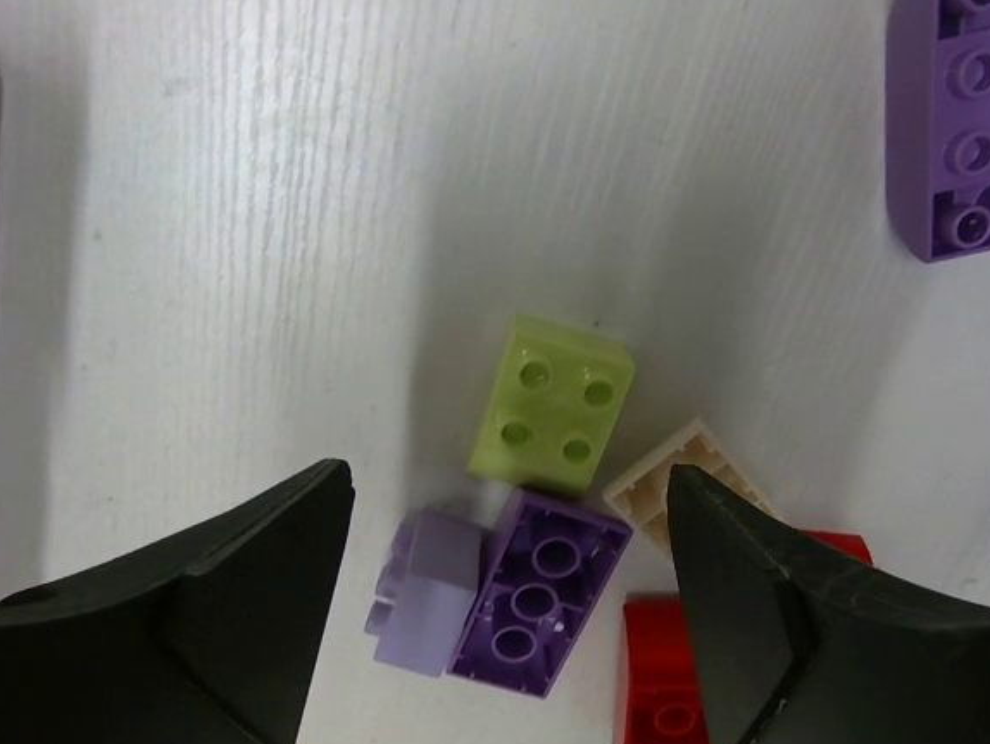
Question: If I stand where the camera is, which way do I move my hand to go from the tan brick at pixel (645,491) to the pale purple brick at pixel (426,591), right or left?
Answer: left

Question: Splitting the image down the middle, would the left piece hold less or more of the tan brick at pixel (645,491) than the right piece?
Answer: less

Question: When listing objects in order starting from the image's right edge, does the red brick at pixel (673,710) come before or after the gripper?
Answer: before

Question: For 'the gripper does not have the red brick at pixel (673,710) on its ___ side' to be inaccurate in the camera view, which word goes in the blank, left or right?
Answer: right

